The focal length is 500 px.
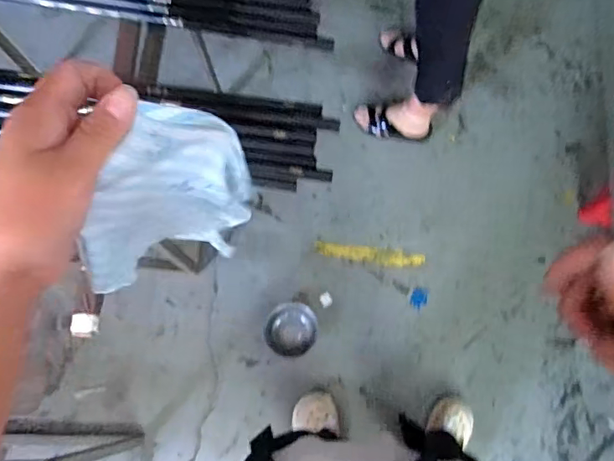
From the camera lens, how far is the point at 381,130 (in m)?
1.407

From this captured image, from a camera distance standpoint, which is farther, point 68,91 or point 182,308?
point 182,308

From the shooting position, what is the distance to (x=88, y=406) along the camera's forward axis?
1.265 metres

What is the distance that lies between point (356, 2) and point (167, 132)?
4.512 ft

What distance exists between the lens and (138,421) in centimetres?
125.2

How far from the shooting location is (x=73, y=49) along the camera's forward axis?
5.211 feet

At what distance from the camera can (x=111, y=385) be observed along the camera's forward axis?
1.276 meters

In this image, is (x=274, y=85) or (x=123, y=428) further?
(x=274, y=85)

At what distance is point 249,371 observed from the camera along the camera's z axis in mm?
1296

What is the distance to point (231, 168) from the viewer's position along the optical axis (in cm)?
35.4

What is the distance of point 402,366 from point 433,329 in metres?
0.128

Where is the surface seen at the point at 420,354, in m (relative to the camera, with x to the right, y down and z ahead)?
(0.298, 0.326, 1.279)

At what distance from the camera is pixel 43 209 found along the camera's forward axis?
0.252 m

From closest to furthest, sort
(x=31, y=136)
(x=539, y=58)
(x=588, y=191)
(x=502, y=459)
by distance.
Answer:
(x=31, y=136)
(x=502, y=459)
(x=588, y=191)
(x=539, y=58)

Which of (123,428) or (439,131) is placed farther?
(439,131)

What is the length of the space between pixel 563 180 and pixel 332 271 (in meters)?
0.707

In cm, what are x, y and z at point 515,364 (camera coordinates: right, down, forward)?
(55.1, 35.2, 126.0)

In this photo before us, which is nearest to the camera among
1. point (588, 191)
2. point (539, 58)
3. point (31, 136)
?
point (31, 136)

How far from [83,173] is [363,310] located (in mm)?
1101

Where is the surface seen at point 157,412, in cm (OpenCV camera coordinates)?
(-37.4, 45.9, 126.2)

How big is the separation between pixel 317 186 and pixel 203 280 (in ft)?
1.283

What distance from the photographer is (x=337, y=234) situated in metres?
1.358

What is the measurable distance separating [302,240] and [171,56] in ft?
1.865
